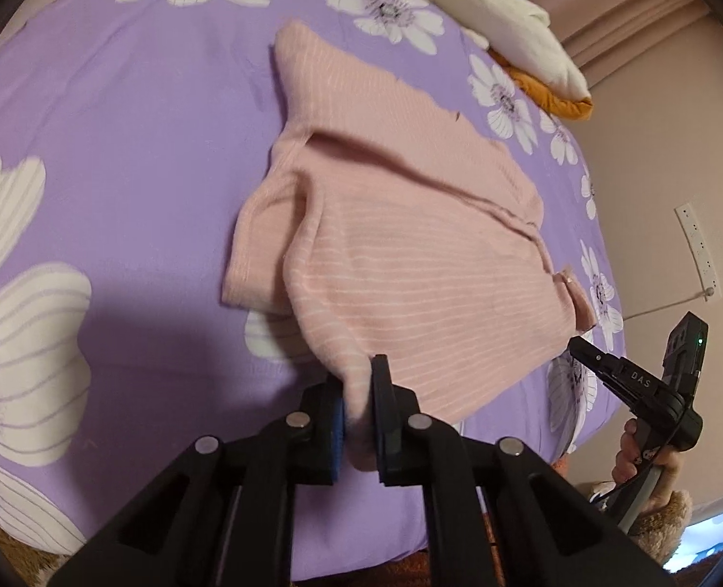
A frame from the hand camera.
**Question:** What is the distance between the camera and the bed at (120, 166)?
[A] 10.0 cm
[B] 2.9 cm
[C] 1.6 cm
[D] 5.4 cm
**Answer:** [A]

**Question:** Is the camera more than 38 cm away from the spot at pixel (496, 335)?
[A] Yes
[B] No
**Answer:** [B]

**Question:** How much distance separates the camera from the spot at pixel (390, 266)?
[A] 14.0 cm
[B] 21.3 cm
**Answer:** [A]

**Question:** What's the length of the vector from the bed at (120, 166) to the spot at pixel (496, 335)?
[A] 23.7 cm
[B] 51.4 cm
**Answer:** [A]

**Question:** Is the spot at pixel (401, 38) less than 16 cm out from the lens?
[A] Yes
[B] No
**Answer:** [B]

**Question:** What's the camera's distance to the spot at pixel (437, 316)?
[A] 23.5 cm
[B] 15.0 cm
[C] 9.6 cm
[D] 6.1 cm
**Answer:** [B]

